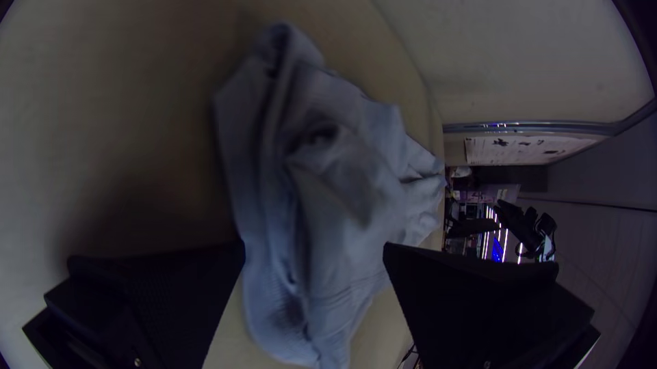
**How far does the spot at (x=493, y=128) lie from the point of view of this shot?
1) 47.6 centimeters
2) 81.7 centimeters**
2

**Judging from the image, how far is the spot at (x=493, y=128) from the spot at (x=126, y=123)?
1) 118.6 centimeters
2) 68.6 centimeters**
1

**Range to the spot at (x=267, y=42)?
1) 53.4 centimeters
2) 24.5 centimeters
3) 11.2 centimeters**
3

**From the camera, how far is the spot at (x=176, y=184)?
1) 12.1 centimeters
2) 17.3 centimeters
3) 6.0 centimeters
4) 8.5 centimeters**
4

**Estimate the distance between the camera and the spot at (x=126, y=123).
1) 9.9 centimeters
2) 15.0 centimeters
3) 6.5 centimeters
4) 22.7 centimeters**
3

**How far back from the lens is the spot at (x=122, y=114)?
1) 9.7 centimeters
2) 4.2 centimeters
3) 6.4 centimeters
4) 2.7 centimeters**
3

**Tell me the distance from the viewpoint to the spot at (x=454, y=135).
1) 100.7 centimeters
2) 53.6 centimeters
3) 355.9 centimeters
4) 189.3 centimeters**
1

